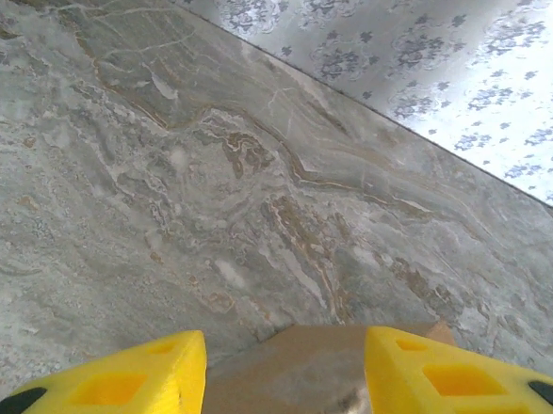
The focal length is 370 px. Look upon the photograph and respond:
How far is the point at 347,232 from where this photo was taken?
0.396 metres

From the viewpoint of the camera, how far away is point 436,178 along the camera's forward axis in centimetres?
50.2

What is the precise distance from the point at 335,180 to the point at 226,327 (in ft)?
0.654

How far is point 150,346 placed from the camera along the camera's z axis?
0.264 feet

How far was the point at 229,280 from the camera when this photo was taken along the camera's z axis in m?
0.317

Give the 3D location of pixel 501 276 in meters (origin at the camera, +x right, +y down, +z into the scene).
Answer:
(0.313, 0.096, 0.508)

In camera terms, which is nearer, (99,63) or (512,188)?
(99,63)

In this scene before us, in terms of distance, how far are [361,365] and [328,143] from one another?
0.290 metres

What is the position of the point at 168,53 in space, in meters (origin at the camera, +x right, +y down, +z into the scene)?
(-0.104, -0.148, 0.355)

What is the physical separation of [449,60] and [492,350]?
0.351 meters

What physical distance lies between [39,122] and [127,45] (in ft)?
0.360

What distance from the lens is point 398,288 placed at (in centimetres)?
40.8

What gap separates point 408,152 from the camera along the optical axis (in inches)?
19.22

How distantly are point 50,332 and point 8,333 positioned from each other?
0.023 meters

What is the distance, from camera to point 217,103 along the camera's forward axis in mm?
365

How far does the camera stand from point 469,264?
0.480 meters

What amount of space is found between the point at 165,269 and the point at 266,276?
9.0 centimetres

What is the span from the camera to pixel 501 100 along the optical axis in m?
0.434

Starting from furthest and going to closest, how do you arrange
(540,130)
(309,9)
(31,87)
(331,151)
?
(540,130) → (331,151) → (309,9) → (31,87)

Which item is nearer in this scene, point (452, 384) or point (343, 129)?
point (452, 384)

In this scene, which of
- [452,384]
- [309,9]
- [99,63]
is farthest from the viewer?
[309,9]

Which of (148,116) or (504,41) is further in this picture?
(504,41)

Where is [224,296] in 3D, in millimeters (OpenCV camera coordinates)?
(-44, 75, 310)
